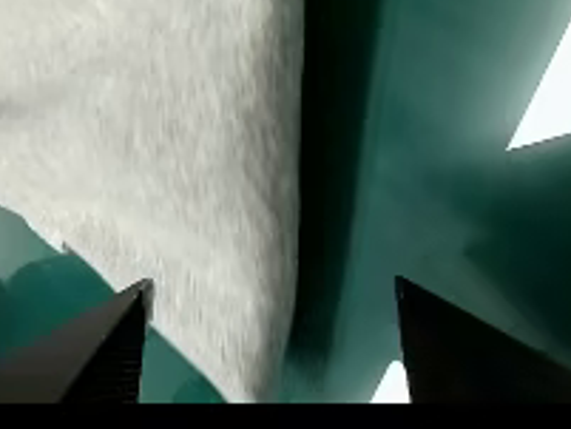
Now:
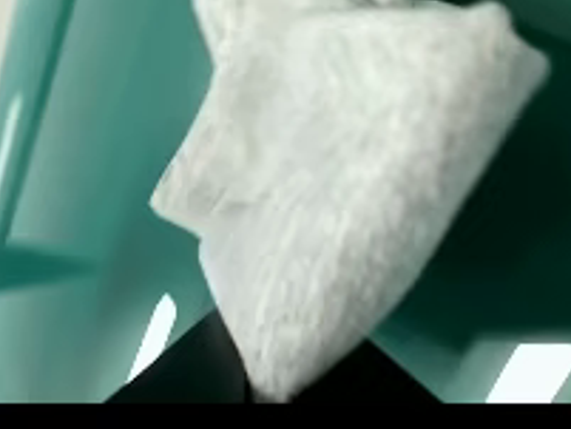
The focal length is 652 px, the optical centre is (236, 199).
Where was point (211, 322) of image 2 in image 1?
on the gripper
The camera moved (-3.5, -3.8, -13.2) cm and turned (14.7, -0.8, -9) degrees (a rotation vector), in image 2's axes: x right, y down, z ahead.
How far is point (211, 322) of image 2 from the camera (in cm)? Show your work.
Match in image 1: it moves with the camera, so can't triangulate
Estimated depth ≈ 13.7 cm
